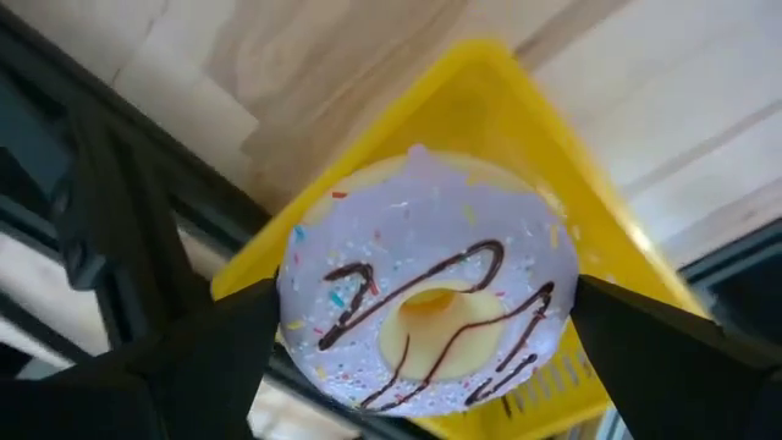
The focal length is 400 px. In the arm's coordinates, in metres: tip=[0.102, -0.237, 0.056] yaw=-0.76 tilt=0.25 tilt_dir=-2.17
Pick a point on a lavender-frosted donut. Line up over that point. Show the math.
Lavender-frosted donut: pixel (433, 230)
Where the gripper would land: (430, 292)
Offset right in the picture: about -0.002 m
Offset up in the picture: about 0.027 m
Picture right, in the arm's axes = (cos(yaw), sin(yaw)) = (cos(-0.76), sin(-0.76)) = (0.725, -0.689)
Picture up, in the arm's axes = (-sin(yaw), cos(yaw)) = (0.689, 0.725)
Move = offset right * picture right + offset up * picture up = -0.002 * (0.725, -0.689) + 0.027 * (0.689, 0.725) = (0.017, 0.021) m
Target = tip + move = (0.102, -0.237) + (0.017, 0.021) = (0.119, -0.216) m
Length of the move = sqrt(0.017^2 + 0.021^2) = 0.027 m
Lined up to begin with (within 0.02 m)? 0.027 >= 0.02, so no
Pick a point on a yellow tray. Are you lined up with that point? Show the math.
Yellow tray: pixel (473, 110)
Where the gripper would land: (430, 292)
Offset right in the picture: about 0.021 m
Offset up in the picture: about 0.030 m
Picture right, in the arm's axes = (cos(yaw), sin(yaw)) = (cos(-0.76), sin(-0.76)) = (0.725, -0.689)
Picture up, in the arm's axes = (-sin(yaw), cos(yaw)) = (0.689, 0.725)
Move = offset right * picture right + offset up * picture up = 0.021 * (0.725, -0.689) + 0.030 * (0.689, 0.725) = (0.036, 0.007) m
Target = tip + move = (0.102, -0.237) + (0.036, 0.007) = (0.138, -0.230) m
Length of the move = sqrt(0.036^2 + 0.007^2) = 0.037 m
Lined up (within 0.02 m)? 0.037 >= 0.02, so no
